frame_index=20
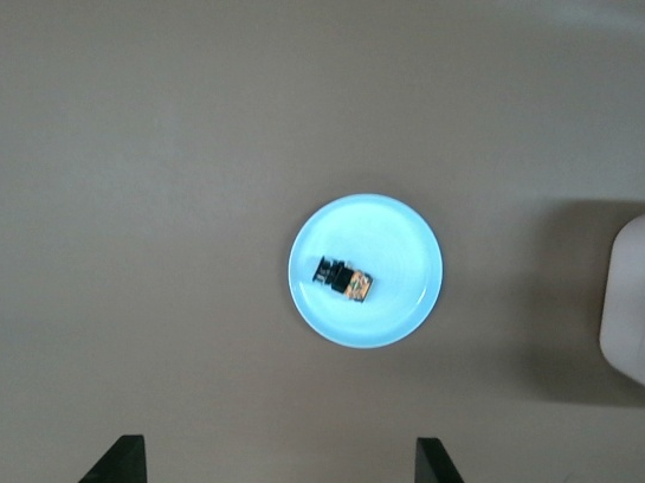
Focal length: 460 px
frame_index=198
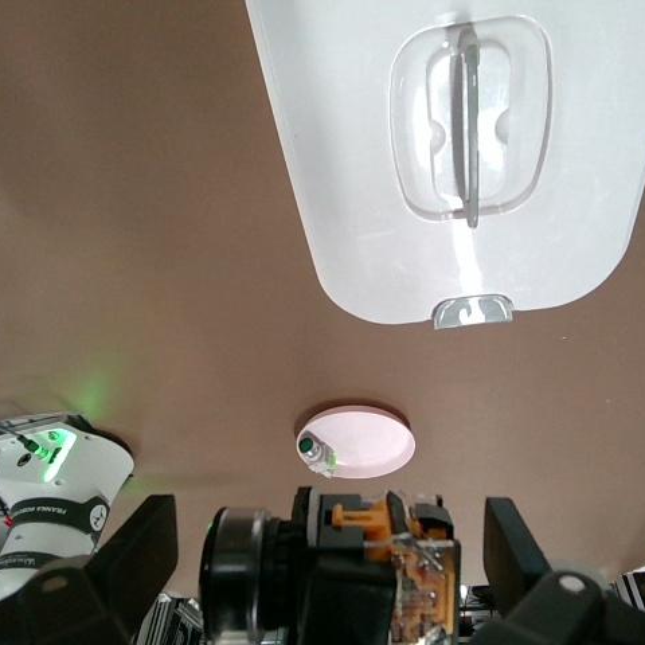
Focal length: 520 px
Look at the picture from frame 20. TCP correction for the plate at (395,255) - 0.116 meters to the right and 0.069 meters up
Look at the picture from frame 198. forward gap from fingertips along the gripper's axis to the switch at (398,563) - 0.006 meters
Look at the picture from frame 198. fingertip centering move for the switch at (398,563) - 0.022 meters to the right and 0.016 meters down
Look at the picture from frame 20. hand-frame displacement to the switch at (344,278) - 0.050 meters to the right, 0.041 meters up and 0.384 meters forward
